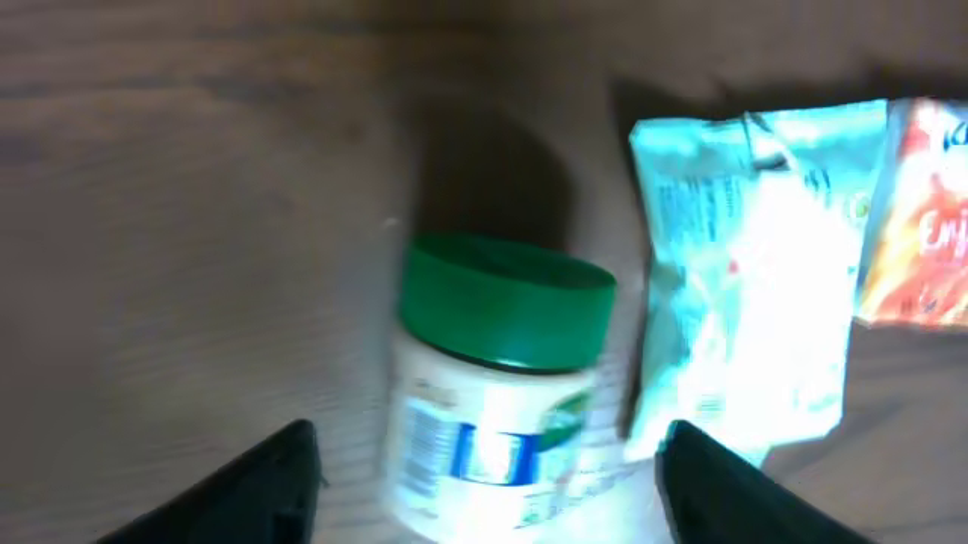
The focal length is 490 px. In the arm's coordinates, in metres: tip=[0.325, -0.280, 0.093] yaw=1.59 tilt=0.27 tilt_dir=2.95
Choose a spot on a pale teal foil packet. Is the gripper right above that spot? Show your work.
Pale teal foil packet: pixel (758, 180)
Going straight down, the gripper lands at: (476, 374)
Error right in the picture ≈ 0.090 m
Error up in the picture ≈ 0.051 m
Picture right, in the arm's axes = (cos(yaw), sin(yaw)) = (cos(1.59), sin(1.59)) = (-0.019, 1.000)
Picture up, in the arm's axes = (-sin(yaw), cos(yaw)) = (-1.000, -0.019)
Move = error right · picture right + error up · picture up = 0.090 · (-0.019, 1.000) + 0.051 · (-1.000, -0.019) = (-0.053, 0.089) m
New position = tip + move = (0.325, -0.280) + (-0.053, 0.089) = (0.272, -0.191) m
Length of the move = √((-0.053)² + 0.089²) = 0.104 m
Lined up (within 0.02 m)? 0.104 ≥ 0.02, so no
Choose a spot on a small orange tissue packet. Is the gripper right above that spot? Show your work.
Small orange tissue packet: pixel (915, 248)
Going straight down, the gripper lands at: (476, 374)
Error right in the picture ≈ 0.144 m
Error up in the picture ≈ 0.030 m
Picture right, in the arm's axes = (cos(yaw), sin(yaw)) = (cos(1.59), sin(1.59)) = (-0.019, 1.000)
Picture up, in the arm's axes = (-sin(yaw), cos(yaw)) = (-1.000, -0.019)
Move = error right · picture right + error up · picture up = 0.144 · (-0.019, 1.000) + 0.030 · (-1.000, -0.019) = (-0.033, 0.143) m
New position = tip + move = (0.325, -0.280) + (-0.033, 0.143) = (0.292, -0.137) m
Length of the move = √((-0.033)² + 0.143²) = 0.147 m
Lined up (within 0.02 m)? 0.147 ≥ 0.02, so no
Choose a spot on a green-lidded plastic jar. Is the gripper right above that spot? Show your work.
Green-lidded plastic jar: pixel (505, 302)
Going straight down, the gripper lands at: (476, 374)
Error right in the picture ≈ 0.007 m
Error up in the picture ≈ 0.019 m
Picture right, in the arm's axes = (cos(yaw), sin(yaw)) = (cos(1.59), sin(1.59)) = (-0.019, 1.000)
Picture up, in the arm's axes = (-sin(yaw), cos(yaw)) = (-1.000, -0.019)
Move = error right · picture right + error up · picture up = 0.007 · (-0.019, 1.000) + 0.019 · (-1.000, -0.019) = (-0.019, 0.007) m
New position = tip + move = (0.325, -0.280) + (-0.019, 0.007) = (0.306, -0.273) m
Length of the move = √((-0.019)² + 0.007²) = 0.02025 m
Lined up (within 0.02 m)? 0.02025 ≥ 0.02, so no
